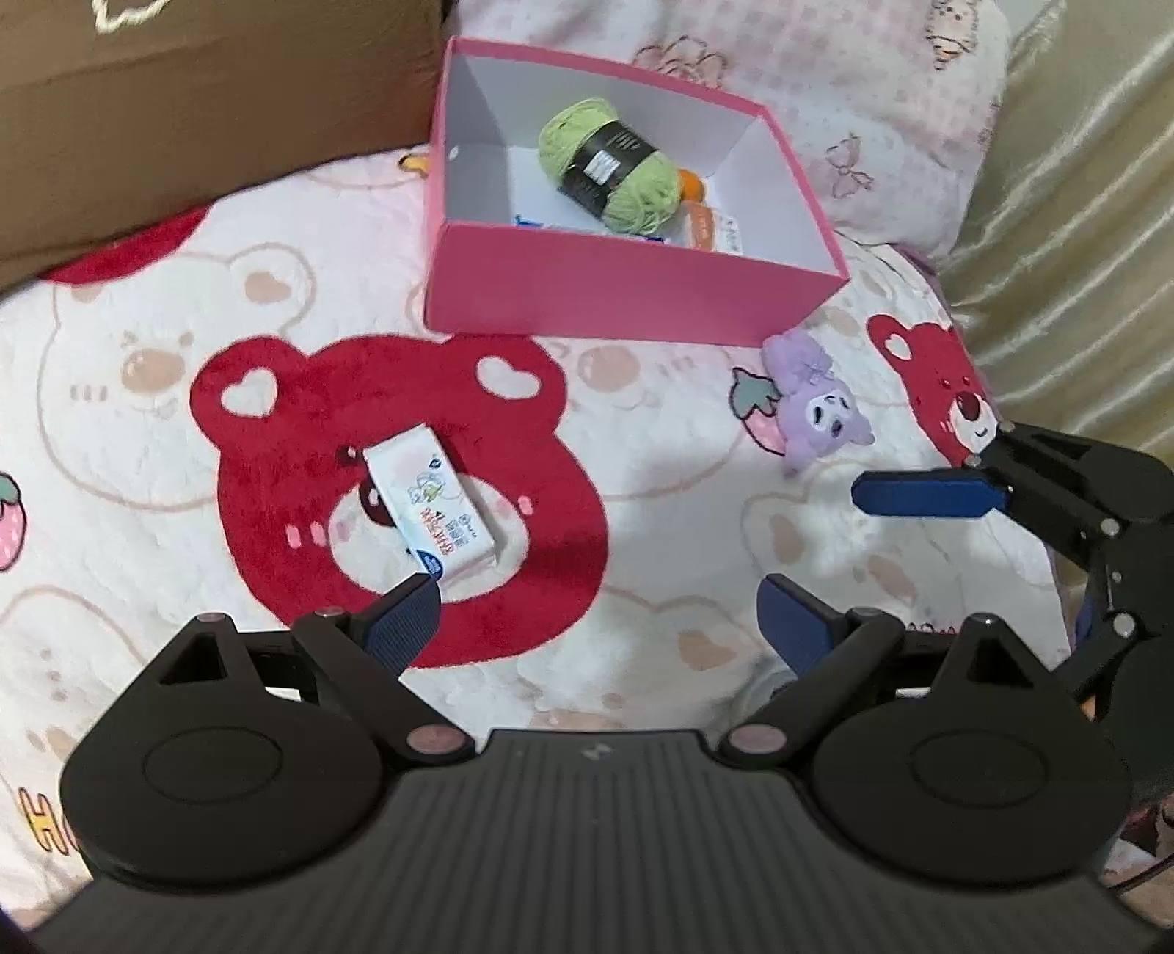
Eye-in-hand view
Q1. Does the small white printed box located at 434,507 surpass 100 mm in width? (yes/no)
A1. No.

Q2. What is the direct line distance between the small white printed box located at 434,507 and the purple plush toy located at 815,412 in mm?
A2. 280 mm.

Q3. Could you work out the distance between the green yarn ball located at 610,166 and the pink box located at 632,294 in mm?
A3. 123 mm.

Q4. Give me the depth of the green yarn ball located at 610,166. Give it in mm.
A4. 374 mm.

